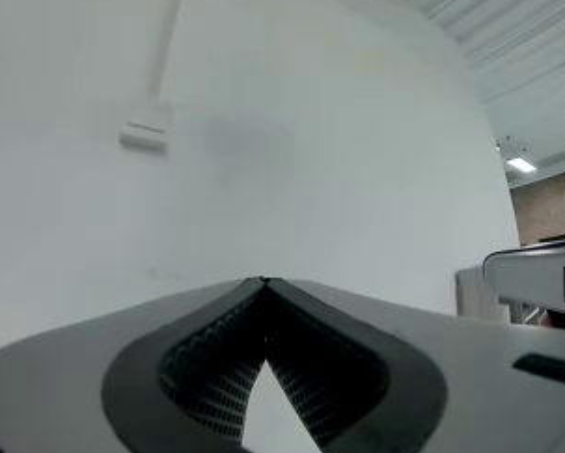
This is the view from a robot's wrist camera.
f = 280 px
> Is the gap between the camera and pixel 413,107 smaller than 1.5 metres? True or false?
True
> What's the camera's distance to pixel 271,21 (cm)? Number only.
67.0
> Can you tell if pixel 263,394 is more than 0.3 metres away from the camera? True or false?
True
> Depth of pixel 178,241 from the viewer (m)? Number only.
0.489
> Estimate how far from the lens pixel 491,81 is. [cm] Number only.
209.9
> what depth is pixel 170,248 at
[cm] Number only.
48.2
